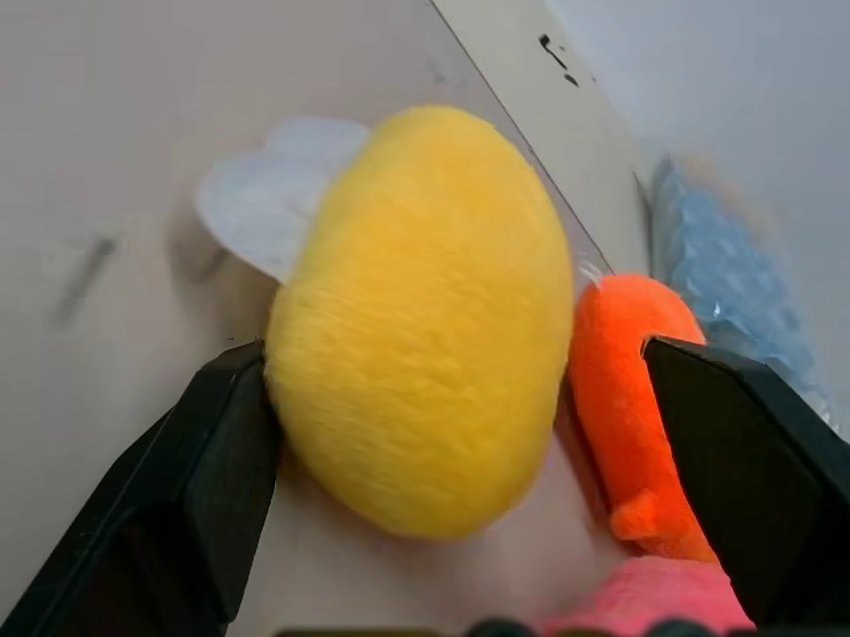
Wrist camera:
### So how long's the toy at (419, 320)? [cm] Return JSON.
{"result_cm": 8.4}

